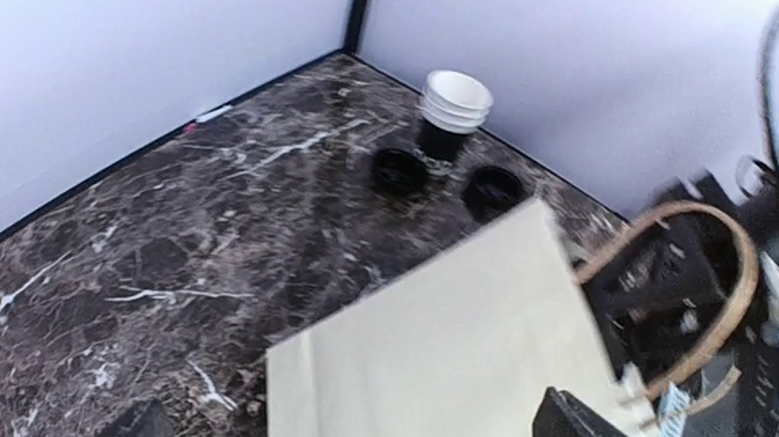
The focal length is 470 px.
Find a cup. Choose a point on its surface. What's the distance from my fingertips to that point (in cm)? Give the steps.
Where the fingertips would meet: at (354, 427), depth ~ 9.2 cm
Cup: at (455, 102), depth ~ 60.2 cm
Ahead = object depth - fingertip depth = 60.2 - 9.2 = 51.0 cm
Right of the fingertips ~ 14.7 cm
Down from the fingertips ~ -16.1 cm
Straight-line distance = sqrt(ahead**2 + right**2 + down**2) = sqrt(51.0**2 + 14.7**2 + (-16.1)**2) = 55.5 cm
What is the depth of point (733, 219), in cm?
18.9
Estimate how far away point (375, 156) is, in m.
0.68
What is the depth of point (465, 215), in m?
0.65
